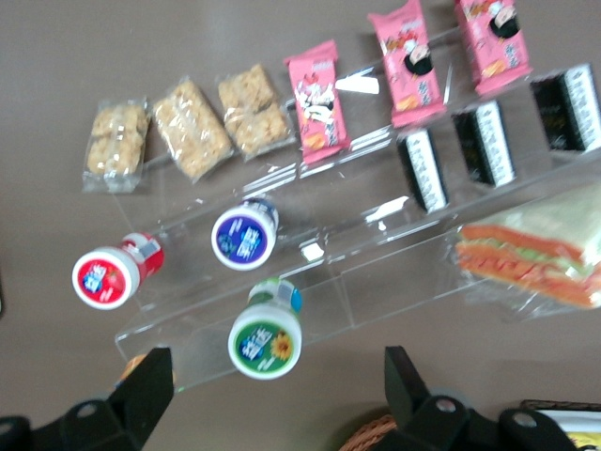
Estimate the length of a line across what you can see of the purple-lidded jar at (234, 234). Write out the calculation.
Real span ≈ 5.6 cm
Edges: (211, 234), (276, 234)
Apparent span = 276 - 211 = 65 px
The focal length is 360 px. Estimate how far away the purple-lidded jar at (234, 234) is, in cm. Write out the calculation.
Depth = focal length × real span / apparent span = 360 × 5.6 / 65 = 31.0 cm
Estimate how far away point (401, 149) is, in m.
0.336
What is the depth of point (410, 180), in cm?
34.1
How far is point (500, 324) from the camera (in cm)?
50.4
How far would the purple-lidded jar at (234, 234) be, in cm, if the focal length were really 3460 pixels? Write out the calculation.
Depth = focal length × real span / apparent span = 3460 × 5.6 / 65 = 298.1 cm
